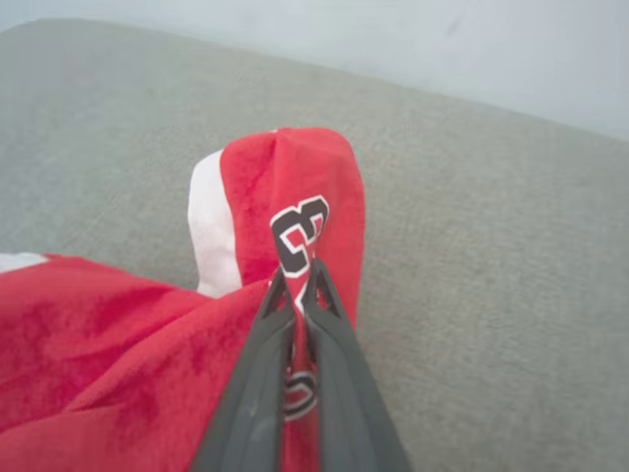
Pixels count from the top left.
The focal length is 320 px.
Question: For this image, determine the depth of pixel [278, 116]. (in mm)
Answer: 236

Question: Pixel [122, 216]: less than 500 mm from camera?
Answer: Yes

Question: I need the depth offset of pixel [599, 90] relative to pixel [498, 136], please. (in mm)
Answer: 134

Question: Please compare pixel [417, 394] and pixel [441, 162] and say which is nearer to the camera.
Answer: pixel [417, 394]

